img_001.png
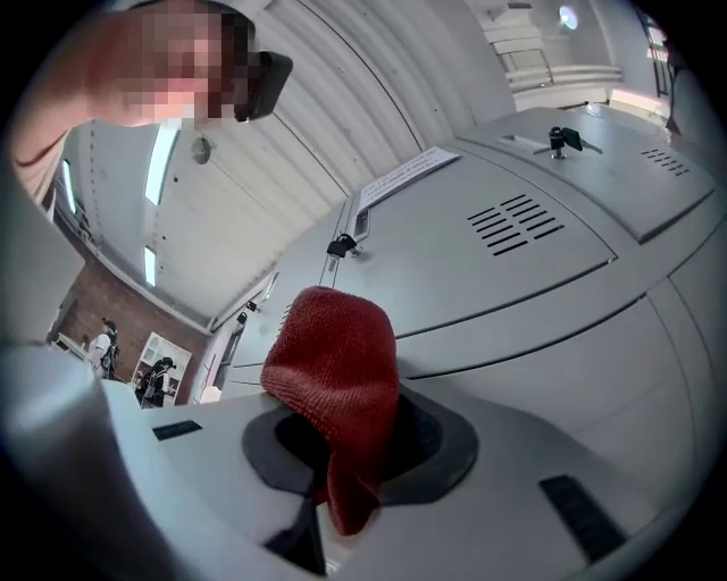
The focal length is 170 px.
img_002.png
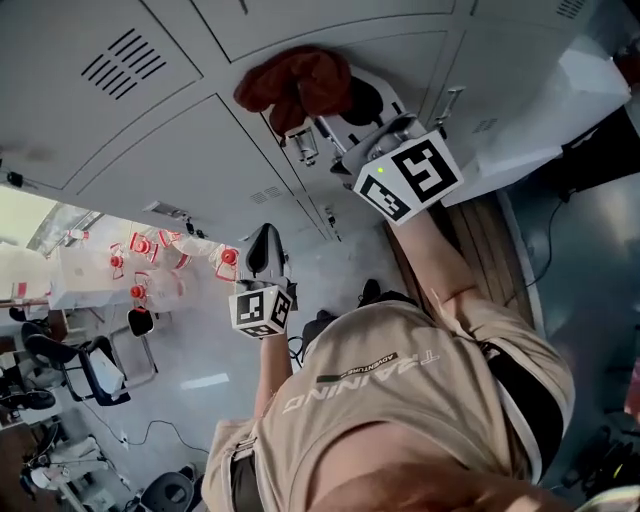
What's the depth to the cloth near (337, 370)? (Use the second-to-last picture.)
around 0.07 metres

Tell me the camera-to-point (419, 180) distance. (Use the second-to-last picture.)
around 0.26 metres

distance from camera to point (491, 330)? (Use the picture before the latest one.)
around 0.09 metres

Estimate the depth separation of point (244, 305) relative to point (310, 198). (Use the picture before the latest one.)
around 0.95 metres

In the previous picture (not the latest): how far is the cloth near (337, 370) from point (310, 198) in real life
around 1.71 metres

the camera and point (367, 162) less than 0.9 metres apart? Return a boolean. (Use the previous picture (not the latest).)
false

